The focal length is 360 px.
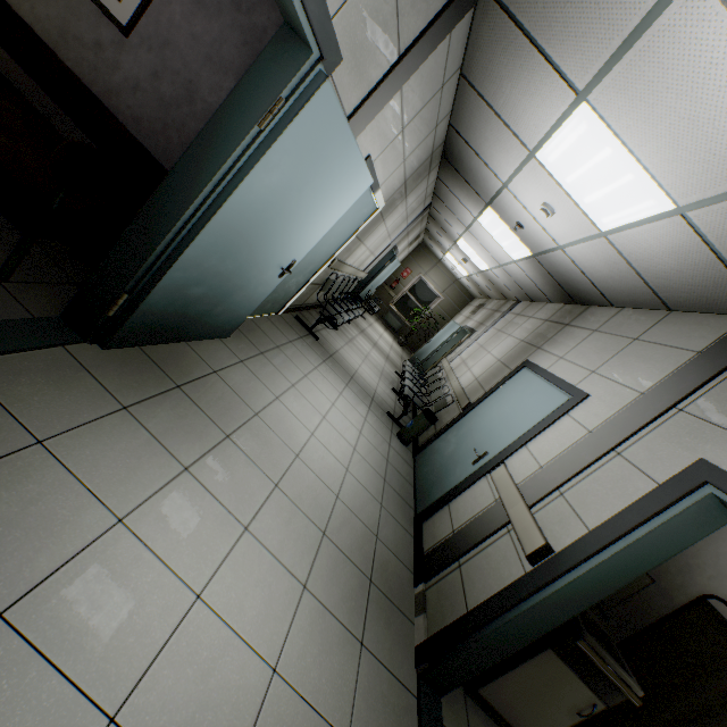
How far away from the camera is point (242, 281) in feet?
9.46

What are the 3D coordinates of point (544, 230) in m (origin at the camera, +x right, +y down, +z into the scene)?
(2.20, -1.62, 4.41)

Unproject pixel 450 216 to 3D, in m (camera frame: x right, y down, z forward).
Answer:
(1.81, -3.07, 7.59)

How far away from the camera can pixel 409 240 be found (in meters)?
10.7

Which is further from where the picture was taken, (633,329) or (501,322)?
(501,322)

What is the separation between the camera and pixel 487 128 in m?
3.67

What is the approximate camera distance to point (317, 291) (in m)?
6.42

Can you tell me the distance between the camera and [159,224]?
200 cm

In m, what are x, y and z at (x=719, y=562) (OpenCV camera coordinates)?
(2.70, 1.51, 2.75)

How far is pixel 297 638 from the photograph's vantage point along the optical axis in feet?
6.26

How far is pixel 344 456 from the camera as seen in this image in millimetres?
3822

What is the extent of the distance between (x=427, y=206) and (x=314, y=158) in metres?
6.44

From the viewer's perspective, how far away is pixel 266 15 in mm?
2449

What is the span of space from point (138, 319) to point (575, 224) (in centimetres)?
400

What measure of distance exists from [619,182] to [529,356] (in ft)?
9.47

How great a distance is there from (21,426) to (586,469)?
11.1 feet

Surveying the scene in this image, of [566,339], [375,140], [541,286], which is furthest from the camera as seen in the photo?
[541,286]

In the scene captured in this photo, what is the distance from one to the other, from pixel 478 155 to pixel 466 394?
336cm

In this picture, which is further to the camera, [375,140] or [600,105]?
[375,140]

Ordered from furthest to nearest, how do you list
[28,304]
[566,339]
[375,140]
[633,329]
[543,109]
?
[566,339] > [633,329] > [375,140] > [543,109] > [28,304]

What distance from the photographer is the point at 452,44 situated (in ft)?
9.17

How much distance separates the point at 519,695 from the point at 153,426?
3.05 meters
